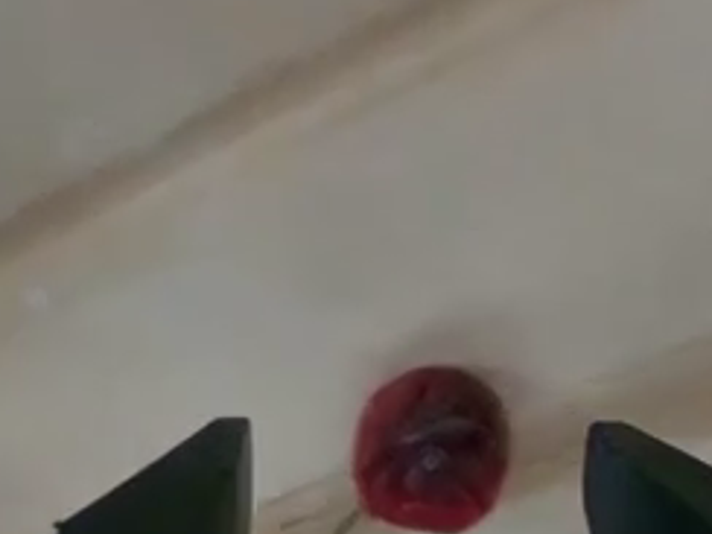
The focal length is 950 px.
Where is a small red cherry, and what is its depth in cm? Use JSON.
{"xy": [433, 453], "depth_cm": 11.6}
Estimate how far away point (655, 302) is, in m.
0.12
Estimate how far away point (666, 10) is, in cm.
9.5
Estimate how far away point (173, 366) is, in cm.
12.9
